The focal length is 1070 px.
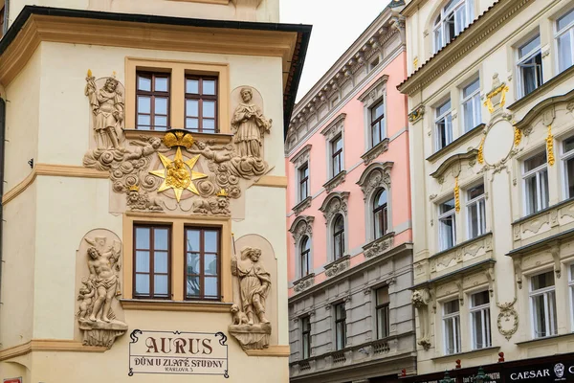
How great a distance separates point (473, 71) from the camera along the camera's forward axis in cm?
3575

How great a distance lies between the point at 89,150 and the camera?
2394cm

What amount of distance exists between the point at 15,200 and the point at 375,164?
805 inches

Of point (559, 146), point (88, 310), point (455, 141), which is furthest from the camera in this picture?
point (455, 141)

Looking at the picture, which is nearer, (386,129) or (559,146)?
(559,146)

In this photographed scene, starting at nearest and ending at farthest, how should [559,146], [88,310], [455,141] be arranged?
[88,310] → [559,146] → [455,141]

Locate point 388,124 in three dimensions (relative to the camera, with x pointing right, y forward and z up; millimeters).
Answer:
(4003, 42156, 2612)

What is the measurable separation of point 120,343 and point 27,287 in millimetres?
2420

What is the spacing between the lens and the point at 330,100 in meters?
48.7

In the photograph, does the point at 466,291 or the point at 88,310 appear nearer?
the point at 88,310

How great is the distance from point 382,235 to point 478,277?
8.70 m

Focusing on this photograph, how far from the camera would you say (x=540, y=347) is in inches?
1207

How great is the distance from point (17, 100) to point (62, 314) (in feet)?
18.7

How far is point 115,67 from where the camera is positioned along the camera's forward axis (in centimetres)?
2461

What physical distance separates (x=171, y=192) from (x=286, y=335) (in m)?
4.10

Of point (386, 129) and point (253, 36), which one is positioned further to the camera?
point (386, 129)

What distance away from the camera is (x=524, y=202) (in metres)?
32.2

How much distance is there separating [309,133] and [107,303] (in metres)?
29.2

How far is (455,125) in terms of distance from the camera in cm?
3666

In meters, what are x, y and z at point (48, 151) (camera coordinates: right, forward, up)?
(-5.28, 23.75, 0.88)

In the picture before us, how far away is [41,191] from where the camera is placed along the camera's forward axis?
76.9 ft

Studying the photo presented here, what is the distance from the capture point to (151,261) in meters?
23.8

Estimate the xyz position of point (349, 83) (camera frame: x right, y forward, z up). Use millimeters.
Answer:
(2717, 46531, 4667)
